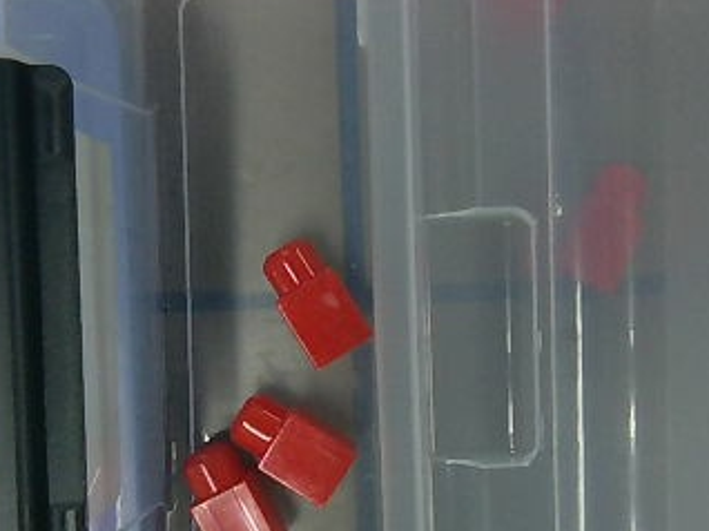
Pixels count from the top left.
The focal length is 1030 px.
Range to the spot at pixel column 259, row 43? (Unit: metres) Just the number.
0.509
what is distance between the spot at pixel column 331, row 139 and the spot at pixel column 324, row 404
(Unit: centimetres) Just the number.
13.0
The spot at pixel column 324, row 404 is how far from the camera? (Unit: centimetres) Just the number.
50.8
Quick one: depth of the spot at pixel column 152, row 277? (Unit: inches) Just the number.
19.8
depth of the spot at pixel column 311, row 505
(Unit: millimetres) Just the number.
507
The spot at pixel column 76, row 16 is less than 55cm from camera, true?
yes
